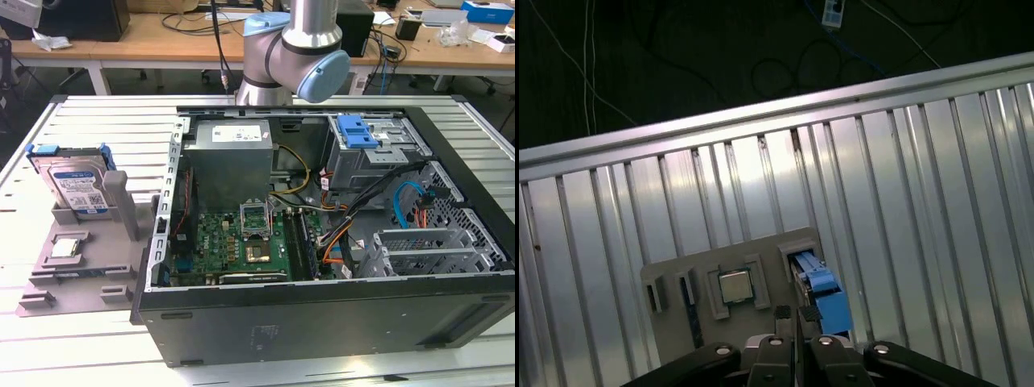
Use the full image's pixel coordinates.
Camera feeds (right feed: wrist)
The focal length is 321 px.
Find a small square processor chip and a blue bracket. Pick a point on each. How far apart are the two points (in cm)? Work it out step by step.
Small square processor chip: pixel (735, 285), depth: about 35.2 cm
Blue bracket: pixel (822, 298), depth: about 21.7 cm
Difference across the image: about 8.2 cm
Depth difference = 35.2 - 21.7 = 13.5 cm
Straight-line distance = sqrt(difference across the image^2 + depth difference^2) = sqrt(8.2^2 + 13.5^2) = 15.8 cm
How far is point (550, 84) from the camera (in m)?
1.193
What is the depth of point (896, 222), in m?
0.385
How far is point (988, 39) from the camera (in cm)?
128.0
